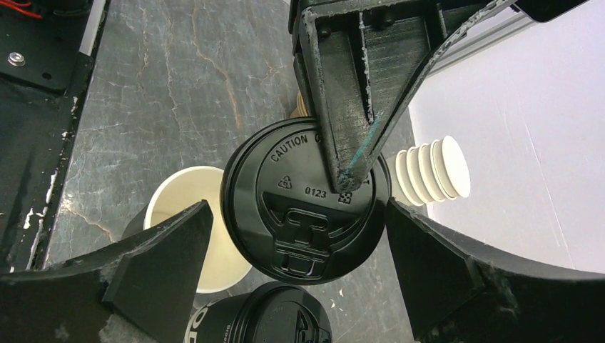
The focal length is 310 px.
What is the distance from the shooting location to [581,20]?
0.64 m

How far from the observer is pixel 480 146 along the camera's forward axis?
28.43 inches

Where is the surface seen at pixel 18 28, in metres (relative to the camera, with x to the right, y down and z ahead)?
(-0.236, -0.120, 0.256)

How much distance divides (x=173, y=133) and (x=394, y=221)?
0.913 ft

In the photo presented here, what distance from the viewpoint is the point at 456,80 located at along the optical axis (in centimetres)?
80.1

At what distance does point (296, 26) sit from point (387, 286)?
1.629 feet

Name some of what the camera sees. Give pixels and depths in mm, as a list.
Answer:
- black lid (285,229): 147 mm

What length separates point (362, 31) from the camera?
5.23 inches

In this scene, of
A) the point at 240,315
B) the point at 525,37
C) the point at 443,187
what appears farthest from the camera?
the point at 525,37

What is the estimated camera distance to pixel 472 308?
2.94 inches

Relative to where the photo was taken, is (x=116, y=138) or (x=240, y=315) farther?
(x=116, y=138)

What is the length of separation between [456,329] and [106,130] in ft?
1.04

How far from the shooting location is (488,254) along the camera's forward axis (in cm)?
8.2

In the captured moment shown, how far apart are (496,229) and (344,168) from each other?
0.66 m

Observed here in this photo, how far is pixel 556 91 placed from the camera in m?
0.64

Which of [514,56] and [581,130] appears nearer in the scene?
[581,130]

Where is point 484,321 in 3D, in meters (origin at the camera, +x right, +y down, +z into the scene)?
(0.042, 0.034, 0.070)

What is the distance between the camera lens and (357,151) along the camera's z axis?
0.15 metres
